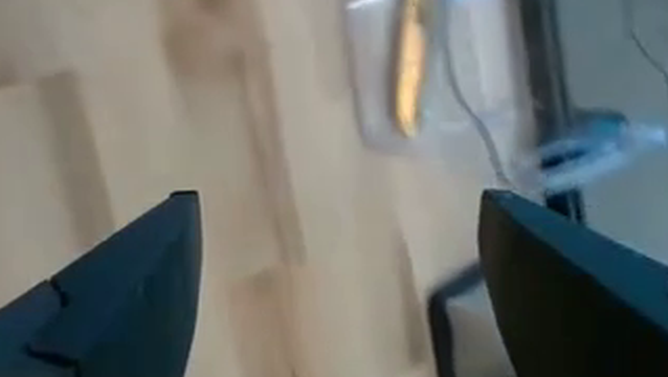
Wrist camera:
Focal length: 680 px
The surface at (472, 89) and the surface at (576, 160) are 9.8 cm apart.
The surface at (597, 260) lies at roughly 8.3 cm from the camera.
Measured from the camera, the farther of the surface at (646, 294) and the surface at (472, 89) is the surface at (472, 89).
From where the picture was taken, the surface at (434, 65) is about 43.7 cm away.
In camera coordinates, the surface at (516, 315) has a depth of 9.8 cm.
